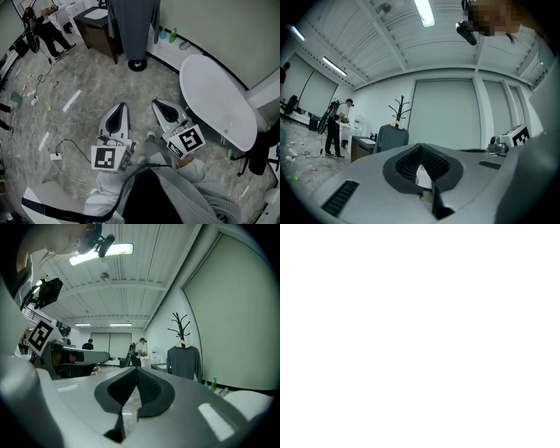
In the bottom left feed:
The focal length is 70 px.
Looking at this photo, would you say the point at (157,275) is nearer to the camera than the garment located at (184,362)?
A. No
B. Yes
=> A
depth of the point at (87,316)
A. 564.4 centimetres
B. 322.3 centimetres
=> B
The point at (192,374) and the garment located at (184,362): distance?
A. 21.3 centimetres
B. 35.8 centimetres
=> A
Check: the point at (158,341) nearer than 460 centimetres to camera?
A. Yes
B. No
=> A
